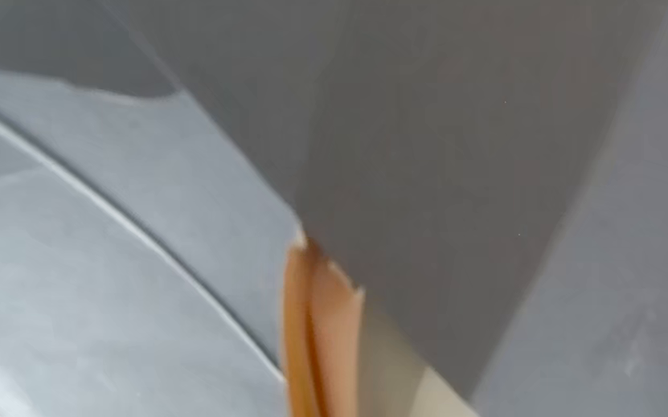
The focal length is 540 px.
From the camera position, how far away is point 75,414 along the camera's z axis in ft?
0.316

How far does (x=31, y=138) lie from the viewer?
58 mm

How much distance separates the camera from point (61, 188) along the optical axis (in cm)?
6.4

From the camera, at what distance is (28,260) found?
7.2cm

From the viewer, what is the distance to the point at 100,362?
0.291 feet

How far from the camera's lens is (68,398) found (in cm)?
9.3

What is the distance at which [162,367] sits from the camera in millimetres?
91

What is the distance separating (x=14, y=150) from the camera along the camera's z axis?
6.0cm
